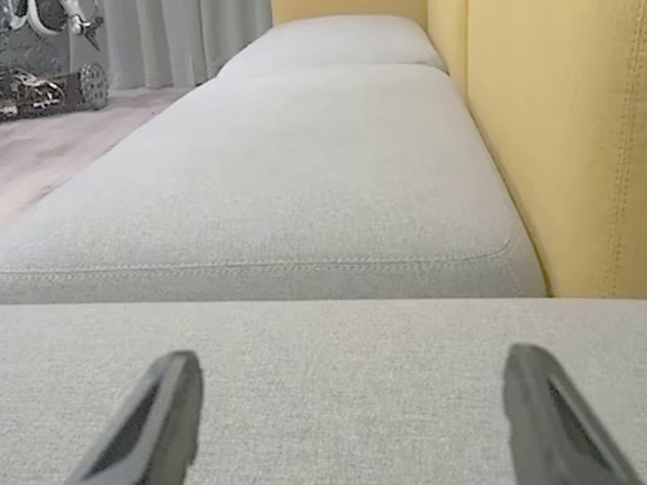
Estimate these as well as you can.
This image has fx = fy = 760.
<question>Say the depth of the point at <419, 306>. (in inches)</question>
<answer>19.1</answer>
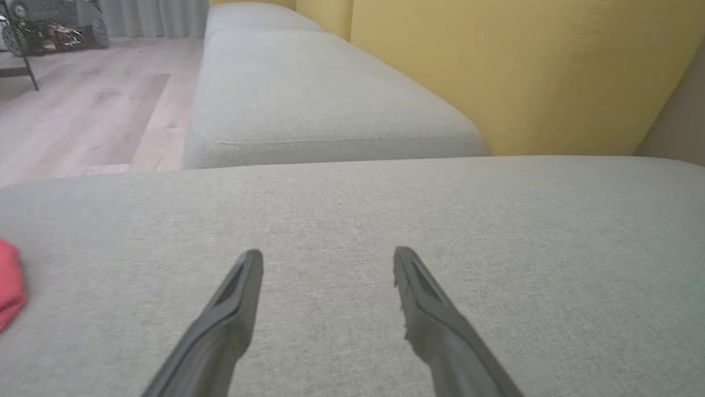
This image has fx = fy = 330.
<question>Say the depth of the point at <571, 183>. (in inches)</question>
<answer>15.7</answer>
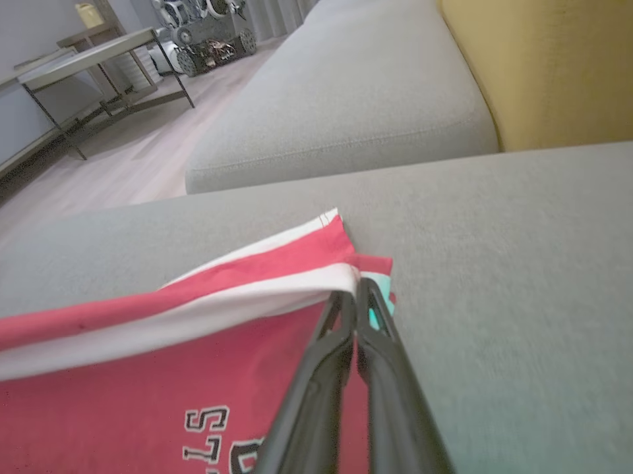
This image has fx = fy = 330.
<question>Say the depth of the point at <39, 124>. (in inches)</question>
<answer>86.5</answer>
